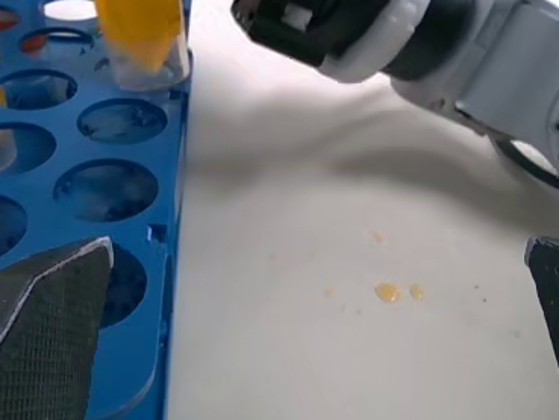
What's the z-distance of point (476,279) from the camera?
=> From the lens, point (476,279) is about 21.3 cm away.
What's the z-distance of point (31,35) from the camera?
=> From the lens, point (31,35) is about 23.1 cm away.
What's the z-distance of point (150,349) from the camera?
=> From the lens, point (150,349) is about 12.7 cm away.
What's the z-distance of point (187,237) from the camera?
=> From the lens, point (187,237) is about 21.4 cm away.
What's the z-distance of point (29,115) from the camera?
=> From the lens, point (29,115) is about 18.8 cm away.
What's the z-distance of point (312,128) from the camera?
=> From the lens, point (312,128) is about 27.7 cm away.
